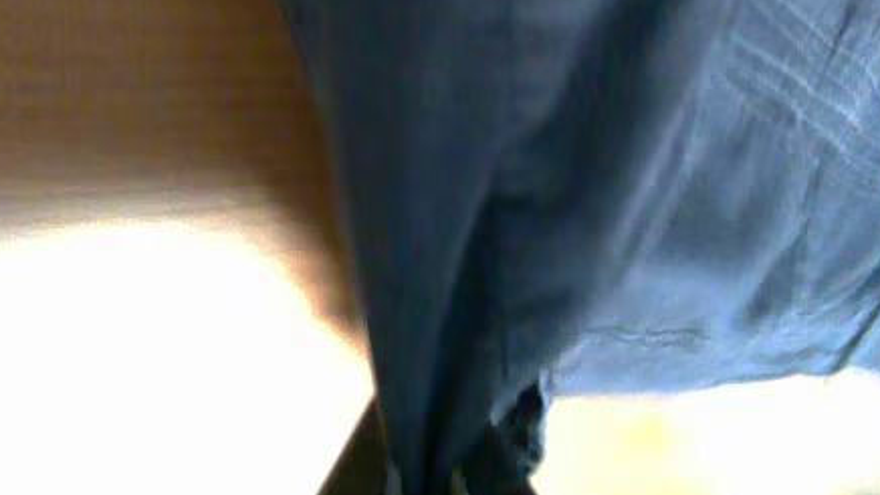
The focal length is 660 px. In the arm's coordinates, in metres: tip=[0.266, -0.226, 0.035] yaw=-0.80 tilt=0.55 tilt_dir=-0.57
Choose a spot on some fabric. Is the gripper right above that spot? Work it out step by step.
Fabric: pixel (683, 45)
Where the gripper would land: (306, 297)
Offset right in the picture: about 0.095 m
Offset up in the picture: about 0.046 m
Picture right, in the arm's axes = (cos(yaw), sin(yaw)) = (cos(-0.80), sin(-0.80)) = (0.697, -0.717)
Picture up, in the arm's axes = (-sin(yaw), cos(yaw)) = (0.717, 0.697)
Move = offset right * picture right + offset up * picture up = 0.095 * (0.697, -0.717) + 0.046 * (0.717, 0.697) = (0.099, -0.036) m
Goal = tip + move = (0.266, -0.226) + (0.099, -0.036) = (0.365, -0.262) m
Distance to move = sqrt(0.099^2 + (-0.036)^2) = 0.105 m
Lined up (within 0.02 m)? 0.105 >= 0.02, so no
